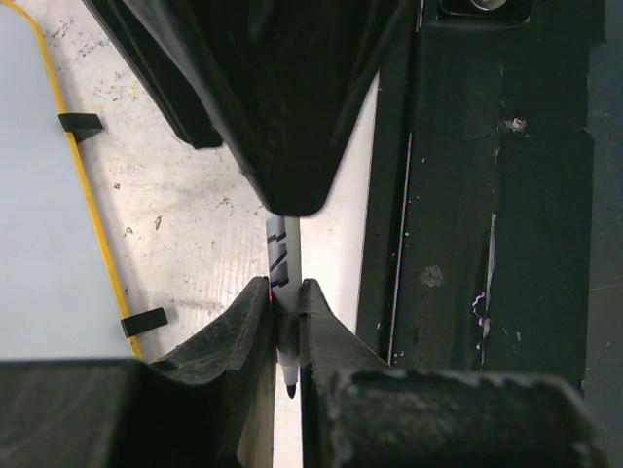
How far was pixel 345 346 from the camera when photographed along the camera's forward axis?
3.37 inches

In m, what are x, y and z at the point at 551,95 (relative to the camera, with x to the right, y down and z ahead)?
(0.182, -0.105, 0.322)

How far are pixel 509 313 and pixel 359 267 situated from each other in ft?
0.364

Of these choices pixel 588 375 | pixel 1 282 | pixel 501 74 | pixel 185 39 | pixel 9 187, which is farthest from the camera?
pixel 501 74

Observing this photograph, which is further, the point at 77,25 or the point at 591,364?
the point at 77,25

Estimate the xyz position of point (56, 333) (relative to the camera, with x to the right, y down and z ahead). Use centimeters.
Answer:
(-15.2, 6.0, 24.5)

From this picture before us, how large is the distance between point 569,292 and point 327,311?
266mm

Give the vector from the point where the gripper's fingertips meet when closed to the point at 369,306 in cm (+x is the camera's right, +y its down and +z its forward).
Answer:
(5.1, 3.4, 15.8)

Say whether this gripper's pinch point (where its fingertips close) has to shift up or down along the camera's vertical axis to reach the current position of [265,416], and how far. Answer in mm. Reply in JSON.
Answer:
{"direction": "down", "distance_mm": 22}

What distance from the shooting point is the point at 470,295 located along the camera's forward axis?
0.305 metres

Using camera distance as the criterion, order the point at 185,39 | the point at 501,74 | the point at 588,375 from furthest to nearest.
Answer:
the point at 501,74 > the point at 588,375 > the point at 185,39

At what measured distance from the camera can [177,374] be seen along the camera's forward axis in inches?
2.60

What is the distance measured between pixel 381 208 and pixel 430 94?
9.8 centimetres

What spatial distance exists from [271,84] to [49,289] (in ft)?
0.807

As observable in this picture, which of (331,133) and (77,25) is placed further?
(77,25)

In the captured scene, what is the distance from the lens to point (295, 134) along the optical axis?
7.6 cm

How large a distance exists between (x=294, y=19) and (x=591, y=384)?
0.331 meters

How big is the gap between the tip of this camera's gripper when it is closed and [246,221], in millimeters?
174

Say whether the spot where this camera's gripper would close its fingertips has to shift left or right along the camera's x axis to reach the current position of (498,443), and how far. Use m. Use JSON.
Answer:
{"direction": "right", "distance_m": 0.022}

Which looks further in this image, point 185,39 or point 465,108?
point 465,108

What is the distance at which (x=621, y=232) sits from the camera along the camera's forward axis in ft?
1.009

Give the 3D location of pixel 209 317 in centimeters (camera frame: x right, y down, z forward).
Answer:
(-7.5, 6.1, 30.7)

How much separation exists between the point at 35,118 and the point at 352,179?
23.1cm

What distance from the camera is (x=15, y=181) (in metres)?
0.261

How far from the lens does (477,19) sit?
0.332m

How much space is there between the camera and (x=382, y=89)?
1.083 feet

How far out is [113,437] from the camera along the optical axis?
0.100ft
